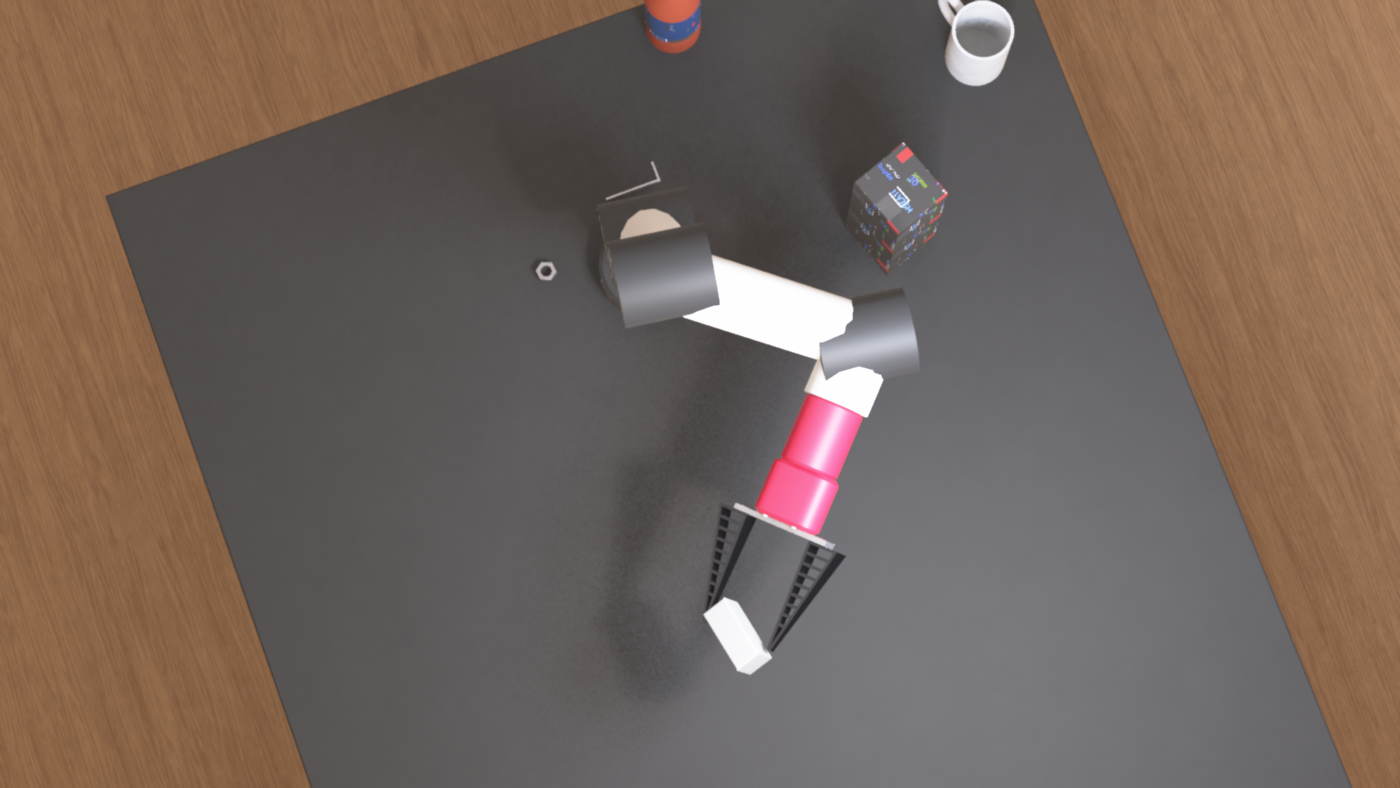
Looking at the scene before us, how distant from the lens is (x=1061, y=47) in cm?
442.1

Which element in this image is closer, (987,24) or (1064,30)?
(987,24)

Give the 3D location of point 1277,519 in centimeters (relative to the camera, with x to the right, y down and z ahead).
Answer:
(79.5, 17.3, 430.5)

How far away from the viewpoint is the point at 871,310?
3065 millimetres

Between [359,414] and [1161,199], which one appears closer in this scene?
[359,414]

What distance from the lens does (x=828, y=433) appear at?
10.062 feet

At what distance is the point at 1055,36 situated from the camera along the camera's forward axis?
174.17 inches

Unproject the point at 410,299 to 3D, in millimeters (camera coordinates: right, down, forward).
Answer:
(-314, -103, 3397)

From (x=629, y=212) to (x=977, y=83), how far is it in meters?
0.47

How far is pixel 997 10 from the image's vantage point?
335.7 cm

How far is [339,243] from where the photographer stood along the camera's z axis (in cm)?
340.8

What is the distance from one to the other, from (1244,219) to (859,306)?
1.45 metres

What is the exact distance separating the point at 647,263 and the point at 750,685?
55.8 centimetres

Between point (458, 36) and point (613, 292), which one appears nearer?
point (613, 292)

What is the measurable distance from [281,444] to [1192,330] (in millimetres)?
1508

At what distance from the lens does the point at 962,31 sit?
11.287 ft

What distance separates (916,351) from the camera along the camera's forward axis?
3.06 m

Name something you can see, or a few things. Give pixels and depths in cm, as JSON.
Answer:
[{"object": "hex key", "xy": [640, 186], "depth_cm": 341.5}, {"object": "box", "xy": [895, 208], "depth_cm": 319.9}]
